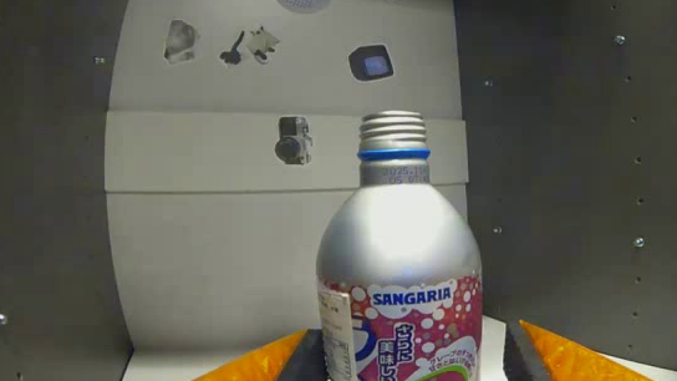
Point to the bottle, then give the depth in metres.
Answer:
[400,321], 0.120 metres

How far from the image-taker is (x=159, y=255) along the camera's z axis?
31.7 centimetres

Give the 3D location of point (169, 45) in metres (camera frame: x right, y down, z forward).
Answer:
(-0.160, -0.141, 0.322)

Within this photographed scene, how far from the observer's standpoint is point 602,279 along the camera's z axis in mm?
240

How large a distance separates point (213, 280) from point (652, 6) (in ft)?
1.350

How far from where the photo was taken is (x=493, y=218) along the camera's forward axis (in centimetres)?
36.6

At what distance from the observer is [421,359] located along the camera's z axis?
0.121 m

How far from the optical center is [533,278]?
1.029 feet

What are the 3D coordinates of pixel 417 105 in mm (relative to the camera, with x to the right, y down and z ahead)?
(78, -97, 391)

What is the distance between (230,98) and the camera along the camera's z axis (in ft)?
1.110

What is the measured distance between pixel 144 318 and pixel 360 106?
30.0 centimetres

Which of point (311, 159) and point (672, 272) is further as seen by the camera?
point (311, 159)

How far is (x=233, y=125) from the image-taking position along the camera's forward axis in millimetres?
334

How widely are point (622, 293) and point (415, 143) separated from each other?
213mm

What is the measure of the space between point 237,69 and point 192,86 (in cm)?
4.5

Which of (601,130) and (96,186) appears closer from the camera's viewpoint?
(601,130)

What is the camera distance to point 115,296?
293 millimetres

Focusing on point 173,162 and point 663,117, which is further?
point 173,162
